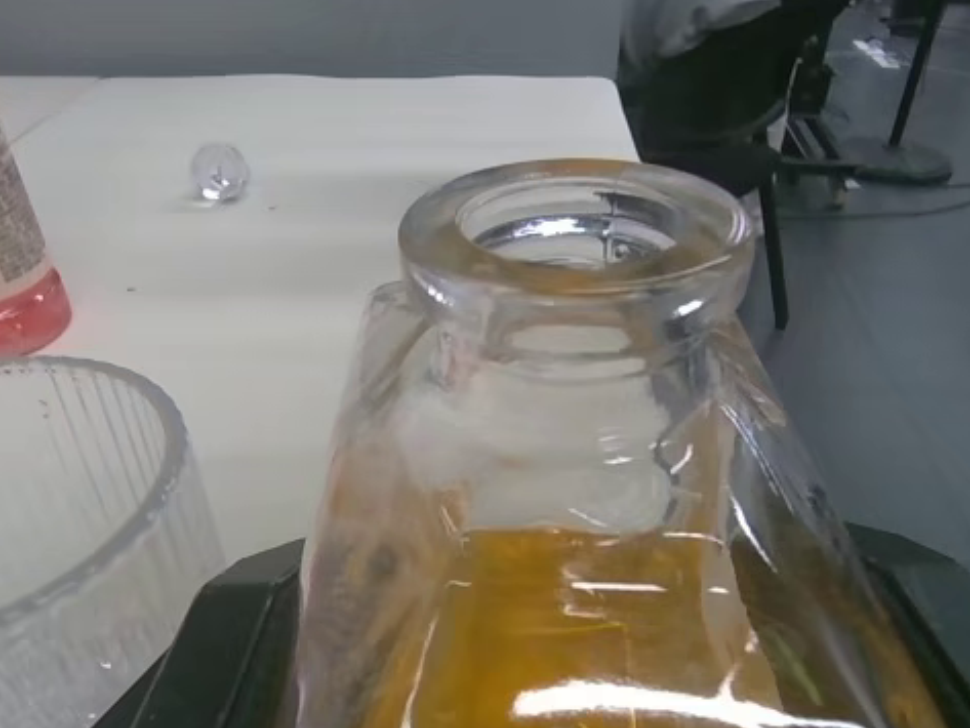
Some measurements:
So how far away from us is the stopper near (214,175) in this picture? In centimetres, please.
44.1 centimetres

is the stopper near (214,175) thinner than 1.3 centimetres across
nope

